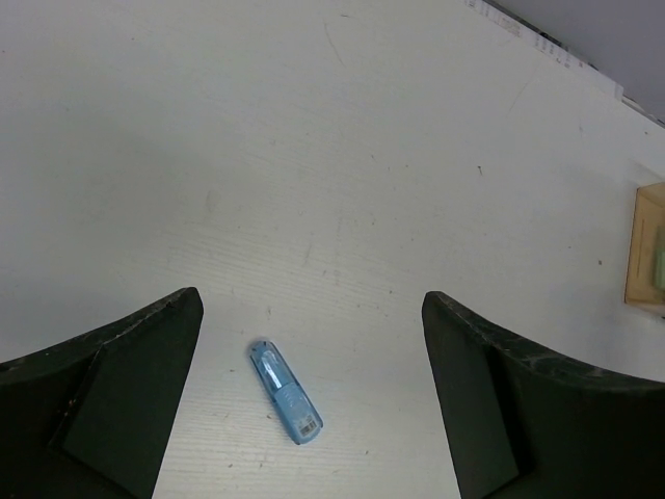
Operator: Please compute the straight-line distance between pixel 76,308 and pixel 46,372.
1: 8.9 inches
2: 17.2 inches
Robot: 1
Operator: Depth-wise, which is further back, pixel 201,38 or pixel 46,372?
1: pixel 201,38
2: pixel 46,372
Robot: 1
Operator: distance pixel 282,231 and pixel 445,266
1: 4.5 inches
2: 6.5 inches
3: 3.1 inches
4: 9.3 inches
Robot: 2
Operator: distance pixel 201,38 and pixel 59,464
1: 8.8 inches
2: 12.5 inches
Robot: 2
